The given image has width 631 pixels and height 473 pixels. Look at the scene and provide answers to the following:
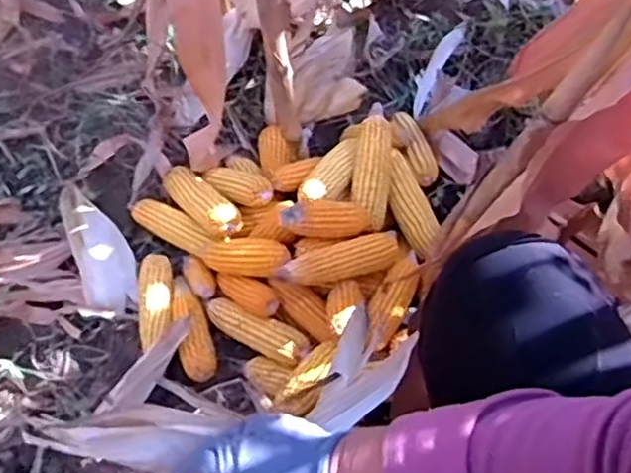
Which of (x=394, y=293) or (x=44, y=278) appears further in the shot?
(x=44, y=278)

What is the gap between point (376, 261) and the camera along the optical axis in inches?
37.40

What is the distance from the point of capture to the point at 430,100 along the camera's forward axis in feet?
3.73

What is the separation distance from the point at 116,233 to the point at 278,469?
2.038ft

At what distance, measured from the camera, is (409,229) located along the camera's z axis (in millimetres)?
1000

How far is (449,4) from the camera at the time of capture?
3.896ft

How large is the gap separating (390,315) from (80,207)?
49.6 centimetres

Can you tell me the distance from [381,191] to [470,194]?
259 millimetres

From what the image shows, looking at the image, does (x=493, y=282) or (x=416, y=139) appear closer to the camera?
(x=493, y=282)

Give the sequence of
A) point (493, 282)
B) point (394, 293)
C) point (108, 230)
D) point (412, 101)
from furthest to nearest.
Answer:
point (412, 101), point (108, 230), point (394, 293), point (493, 282)

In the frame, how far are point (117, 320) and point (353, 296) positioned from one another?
1.205 feet

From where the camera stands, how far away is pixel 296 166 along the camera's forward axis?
1.04 m

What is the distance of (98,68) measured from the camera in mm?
1253

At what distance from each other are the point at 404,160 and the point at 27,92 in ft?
2.43

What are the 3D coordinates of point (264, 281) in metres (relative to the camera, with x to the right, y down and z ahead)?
(-0.071, 0.062, 0.956)

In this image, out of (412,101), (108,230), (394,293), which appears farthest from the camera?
(412,101)

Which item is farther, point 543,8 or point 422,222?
point 543,8

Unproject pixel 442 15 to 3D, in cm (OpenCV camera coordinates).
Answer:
(22.1, -38.4, 118.4)

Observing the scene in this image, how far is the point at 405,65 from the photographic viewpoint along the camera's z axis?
3.842 feet

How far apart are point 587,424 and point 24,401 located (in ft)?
2.94

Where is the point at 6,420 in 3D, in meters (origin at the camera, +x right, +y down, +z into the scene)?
(-0.453, 0.270, 1.023)

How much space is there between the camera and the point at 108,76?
48.83 inches

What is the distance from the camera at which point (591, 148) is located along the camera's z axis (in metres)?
0.53
